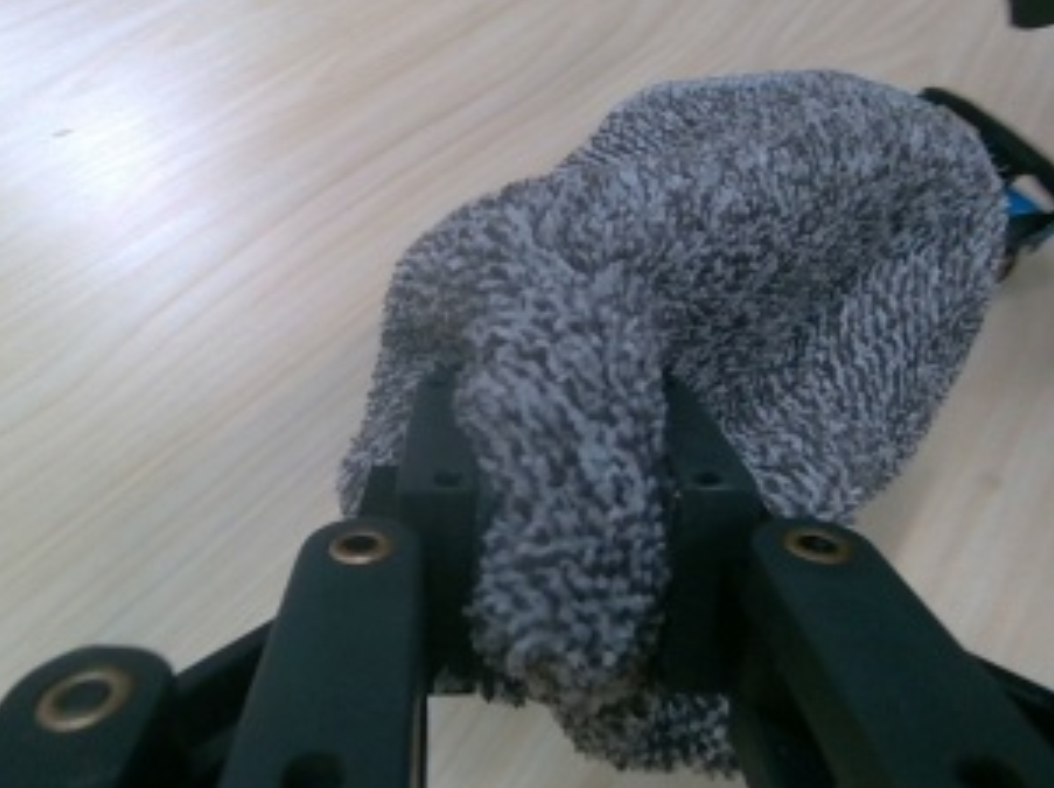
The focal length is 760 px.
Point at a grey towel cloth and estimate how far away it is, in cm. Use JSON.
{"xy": [747, 250], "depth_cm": 10.0}
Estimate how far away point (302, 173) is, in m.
0.274
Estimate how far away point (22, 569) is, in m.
0.183
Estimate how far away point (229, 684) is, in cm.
6.8
